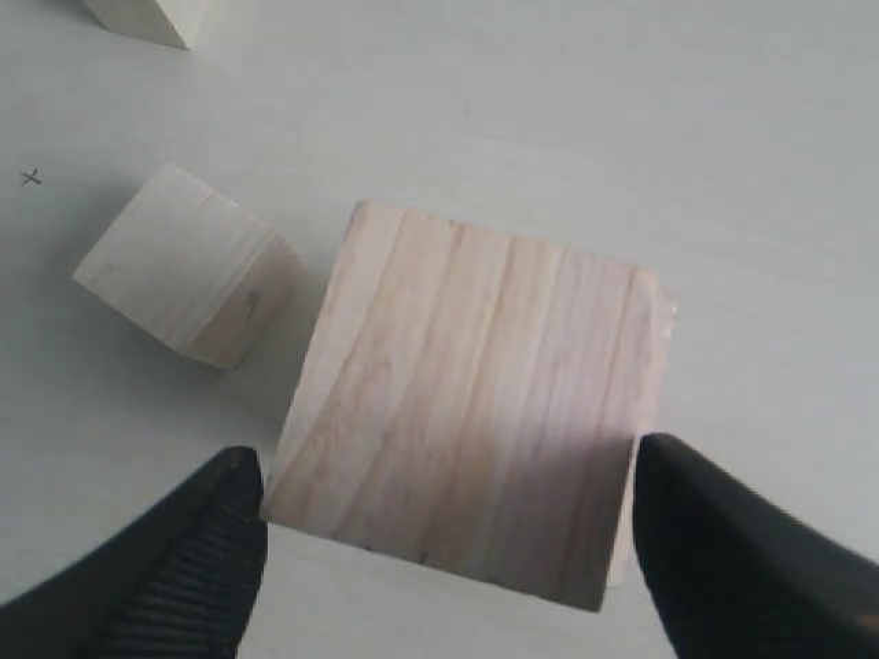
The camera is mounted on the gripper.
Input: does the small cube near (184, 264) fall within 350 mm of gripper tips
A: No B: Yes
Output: B: Yes
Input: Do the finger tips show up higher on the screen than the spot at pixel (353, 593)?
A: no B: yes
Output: B: yes
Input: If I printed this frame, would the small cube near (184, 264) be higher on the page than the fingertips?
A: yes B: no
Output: A: yes
